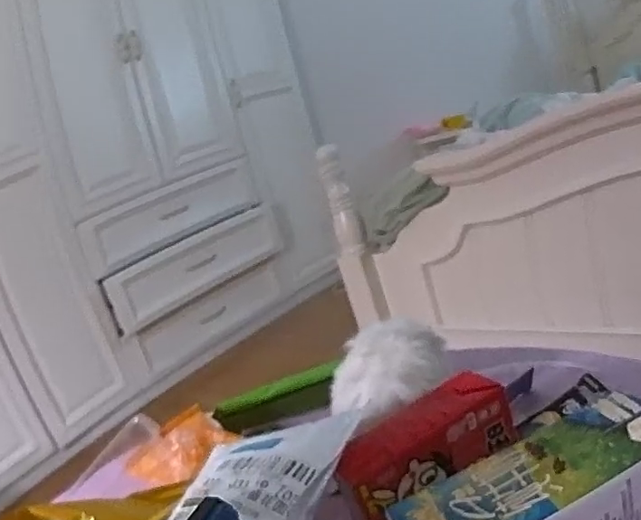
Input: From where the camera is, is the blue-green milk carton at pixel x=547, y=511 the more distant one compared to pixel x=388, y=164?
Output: No
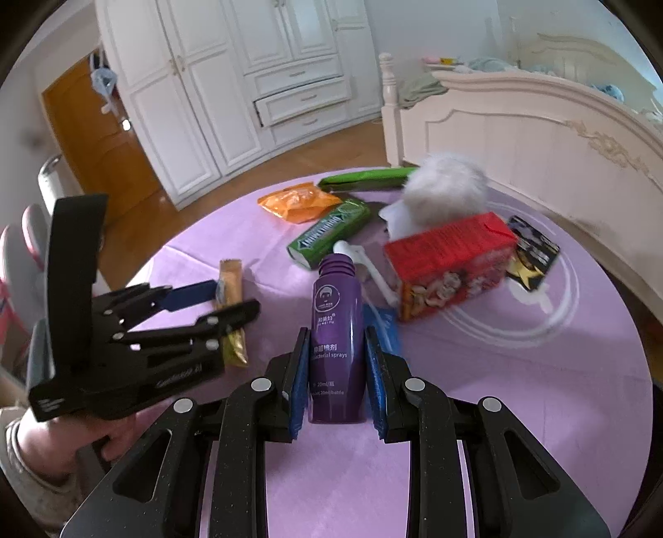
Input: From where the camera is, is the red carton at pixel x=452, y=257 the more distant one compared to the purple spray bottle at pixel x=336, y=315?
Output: Yes
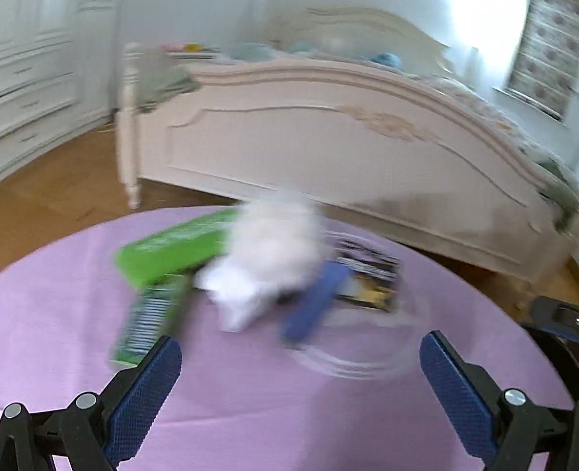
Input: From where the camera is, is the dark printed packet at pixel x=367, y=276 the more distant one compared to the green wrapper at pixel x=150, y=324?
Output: Yes
